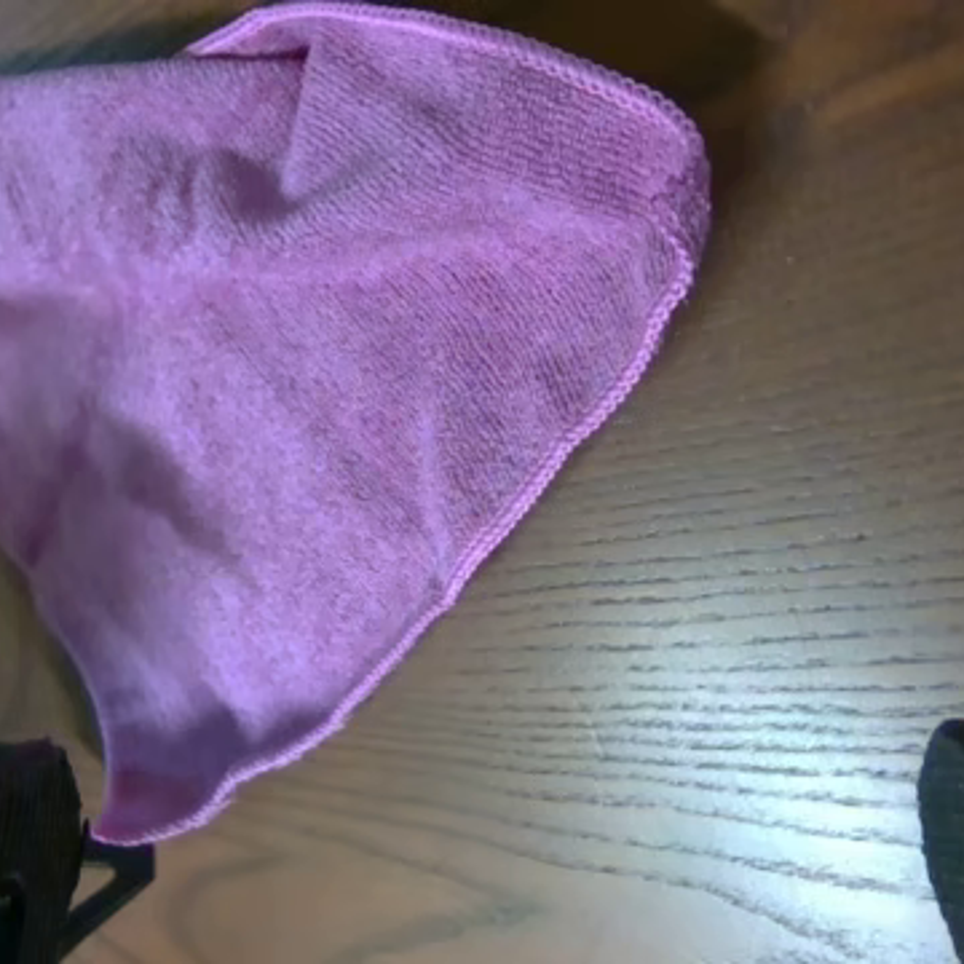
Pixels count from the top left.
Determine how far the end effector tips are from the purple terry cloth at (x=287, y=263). about 165 mm
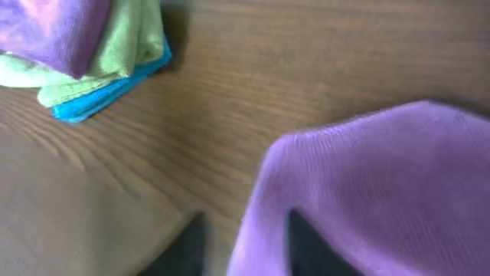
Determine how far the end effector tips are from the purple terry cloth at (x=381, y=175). about 85 mm
